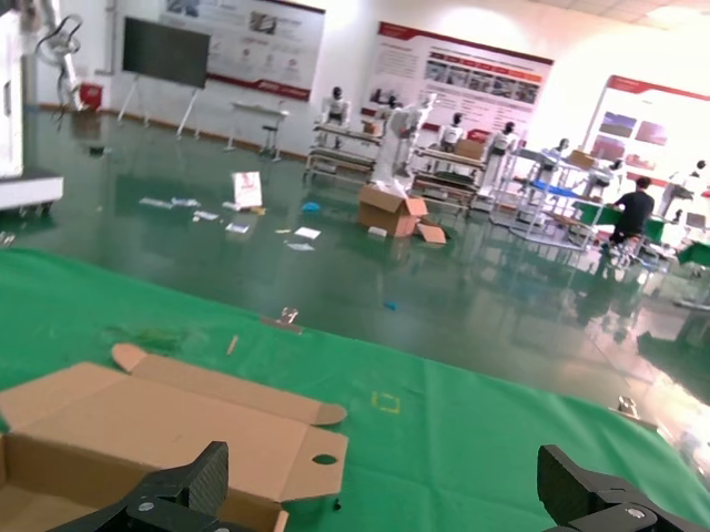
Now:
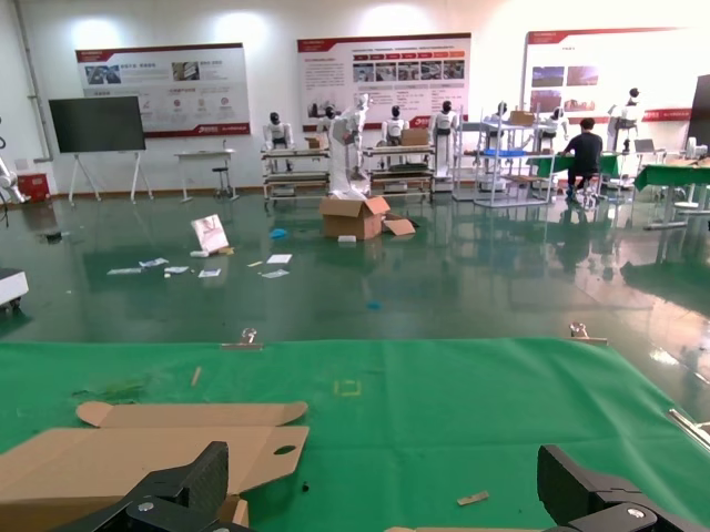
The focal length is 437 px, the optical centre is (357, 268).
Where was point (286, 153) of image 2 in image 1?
[339, 130]
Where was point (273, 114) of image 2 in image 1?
[336, 89]
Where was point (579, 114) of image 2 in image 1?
[638, 171]
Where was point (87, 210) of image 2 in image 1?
[132, 132]
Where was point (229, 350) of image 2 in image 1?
[267, 325]
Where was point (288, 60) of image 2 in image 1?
[366, 39]
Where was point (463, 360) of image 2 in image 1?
[506, 405]
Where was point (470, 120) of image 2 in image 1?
[528, 147]
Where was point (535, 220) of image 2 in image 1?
[564, 263]
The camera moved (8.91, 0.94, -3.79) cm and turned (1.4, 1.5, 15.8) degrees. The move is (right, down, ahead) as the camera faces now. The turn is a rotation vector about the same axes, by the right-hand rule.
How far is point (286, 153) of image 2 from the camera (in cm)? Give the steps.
In image 1: (339, 130)
Lens distortion: small
Corrected for the turn = (339, 130) rotated by (-1.4, -1.5, -15.8) degrees = (293, 153)
Disparity in x = 293 - 286 = 7 px, too small to triangulate
Estimated depth ≈ 643.8 cm
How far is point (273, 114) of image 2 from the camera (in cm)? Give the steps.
In image 1: (336, 89)
Lens distortion: small
Corrected for the turn = (336, 89) rotated by (-1.4, -1.5, -15.8) degrees = (279, 115)
Disparity in x = 279 - 273 = 6 px, too small to triangulate
Estimated depth ≈ 665.2 cm
